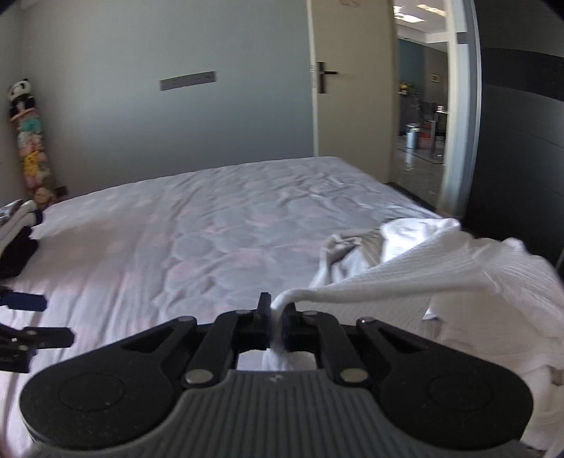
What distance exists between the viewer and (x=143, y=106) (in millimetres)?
1686

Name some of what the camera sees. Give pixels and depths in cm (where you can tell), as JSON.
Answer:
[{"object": "white garment", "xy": [441, 275]}, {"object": "bed", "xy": [212, 229], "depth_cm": 69.6}]

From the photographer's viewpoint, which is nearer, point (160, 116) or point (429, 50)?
point (160, 116)

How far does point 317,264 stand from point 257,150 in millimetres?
1678

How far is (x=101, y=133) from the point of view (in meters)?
1.68

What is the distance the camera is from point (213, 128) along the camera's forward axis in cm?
188.7

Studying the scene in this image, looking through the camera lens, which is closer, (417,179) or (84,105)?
(84,105)

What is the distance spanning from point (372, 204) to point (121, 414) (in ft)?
2.58

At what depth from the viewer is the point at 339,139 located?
200.8cm

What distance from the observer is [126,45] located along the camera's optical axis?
1395mm

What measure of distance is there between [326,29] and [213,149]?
4.330ft

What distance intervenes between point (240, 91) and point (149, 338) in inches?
81.72

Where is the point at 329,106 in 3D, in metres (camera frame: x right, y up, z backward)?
(0.402, 1.014, -1.858)

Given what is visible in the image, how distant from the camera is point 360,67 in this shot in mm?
1732

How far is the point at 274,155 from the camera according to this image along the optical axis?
6.741 ft

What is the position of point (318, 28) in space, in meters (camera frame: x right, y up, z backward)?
(0.308, 1.579, -1.521)

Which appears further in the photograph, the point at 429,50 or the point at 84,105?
the point at 429,50

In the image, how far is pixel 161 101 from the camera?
1.71m
